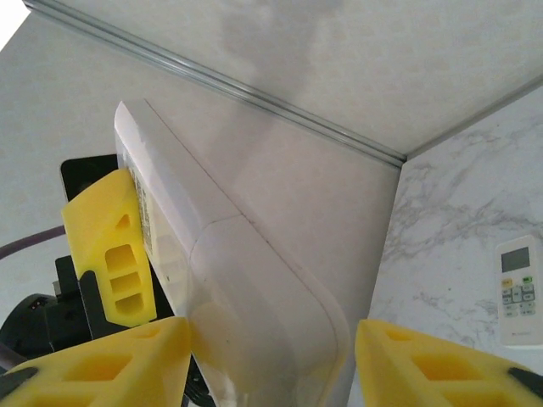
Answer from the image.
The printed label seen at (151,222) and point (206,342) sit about 4.4 centimetres from each other.
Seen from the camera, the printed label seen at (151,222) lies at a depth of 10.8 centimetres.
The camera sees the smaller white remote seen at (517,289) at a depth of 38.9 centimetres.
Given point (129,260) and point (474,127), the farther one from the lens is point (474,127).
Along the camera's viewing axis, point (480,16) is 45.6 centimetres out.
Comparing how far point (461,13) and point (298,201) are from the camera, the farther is point (298,201).
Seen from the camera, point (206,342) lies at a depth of 8.3 centimetres.
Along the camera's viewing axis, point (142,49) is 76.2 centimetres out.
